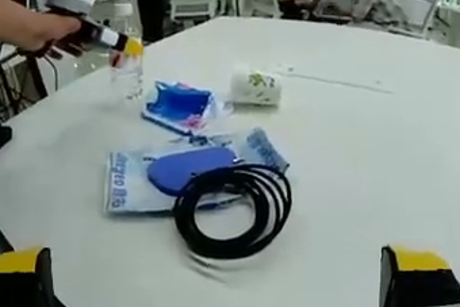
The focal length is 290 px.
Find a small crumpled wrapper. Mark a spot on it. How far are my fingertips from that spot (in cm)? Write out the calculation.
Where the fingertips would meet: pixel (237, 244), depth ≈ 12.8 cm
Small crumpled wrapper: pixel (255, 88), depth ≈ 46.1 cm
Forward = object depth - fingertip depth = 46.1 - 12.8 = 33.3 cm
Right of the fingertips ≈ 5.6 cm
Down from the fingertips ≈ -12.1 cm
Distance = √(forward² + right² + down²) = √(33.3² + 5.6² + (-12.1)²) = 35.9 cm
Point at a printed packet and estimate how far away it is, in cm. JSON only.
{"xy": [130, 190], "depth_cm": 31.9}
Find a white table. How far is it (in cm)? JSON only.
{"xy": [452, 161], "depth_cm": 30.5}
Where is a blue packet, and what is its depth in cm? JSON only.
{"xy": [181, 104], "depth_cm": 47.2}
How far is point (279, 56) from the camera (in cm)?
72.0
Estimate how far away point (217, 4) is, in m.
2.997
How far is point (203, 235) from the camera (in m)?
0.258
